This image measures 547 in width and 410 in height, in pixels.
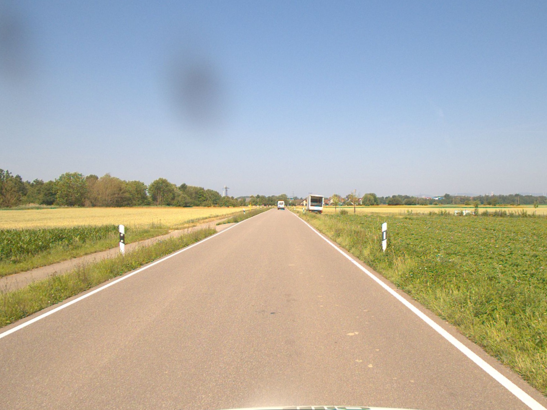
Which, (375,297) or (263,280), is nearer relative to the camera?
(375,297)

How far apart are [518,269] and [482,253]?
4.44 meters

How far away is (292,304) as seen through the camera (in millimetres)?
8407

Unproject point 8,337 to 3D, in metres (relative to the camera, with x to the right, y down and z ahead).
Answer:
(-3.30, 1.57, 7.02)

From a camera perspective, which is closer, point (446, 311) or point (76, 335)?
point (76, 335)

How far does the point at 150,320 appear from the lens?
766cm

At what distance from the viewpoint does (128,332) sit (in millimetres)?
6915

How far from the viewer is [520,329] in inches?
233

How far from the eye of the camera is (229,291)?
386 inches

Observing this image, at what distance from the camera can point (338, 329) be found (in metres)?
6.79

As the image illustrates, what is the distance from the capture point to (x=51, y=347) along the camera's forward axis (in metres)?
6.40

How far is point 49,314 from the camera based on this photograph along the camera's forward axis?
27.5 ft

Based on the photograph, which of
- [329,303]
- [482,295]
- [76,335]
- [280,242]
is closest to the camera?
[76,335]

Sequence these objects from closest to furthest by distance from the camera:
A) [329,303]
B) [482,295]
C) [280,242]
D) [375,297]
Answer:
1. [482,295]
2. [329,303]
3. [375,297]
4. [280,242]

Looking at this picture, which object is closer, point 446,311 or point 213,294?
point 446,311

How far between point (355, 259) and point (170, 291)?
268 inches

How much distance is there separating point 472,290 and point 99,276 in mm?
7637

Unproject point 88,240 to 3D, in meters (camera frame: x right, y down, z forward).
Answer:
(-9.00, 1.64, 27.26)

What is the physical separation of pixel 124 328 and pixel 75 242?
64.7ft

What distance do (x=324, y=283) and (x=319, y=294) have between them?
1218 mm

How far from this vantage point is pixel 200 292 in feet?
32.1

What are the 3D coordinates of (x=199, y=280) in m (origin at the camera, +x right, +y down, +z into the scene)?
(-1.50, 1.48, 11.36)

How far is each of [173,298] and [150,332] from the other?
244cm
